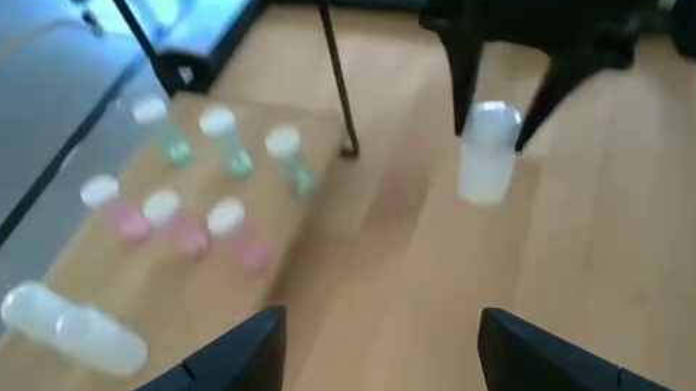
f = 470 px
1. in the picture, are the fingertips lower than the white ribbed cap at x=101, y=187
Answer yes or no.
Yes
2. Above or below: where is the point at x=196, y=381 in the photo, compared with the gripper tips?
Below
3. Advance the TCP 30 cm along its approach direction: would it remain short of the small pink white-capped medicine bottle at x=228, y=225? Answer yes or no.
No
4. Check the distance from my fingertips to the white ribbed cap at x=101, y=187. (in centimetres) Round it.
32 cm
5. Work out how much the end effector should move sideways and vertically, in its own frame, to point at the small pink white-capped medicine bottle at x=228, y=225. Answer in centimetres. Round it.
Left: 9 cm and down: 4 cm
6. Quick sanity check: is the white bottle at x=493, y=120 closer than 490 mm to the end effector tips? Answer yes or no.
Yes
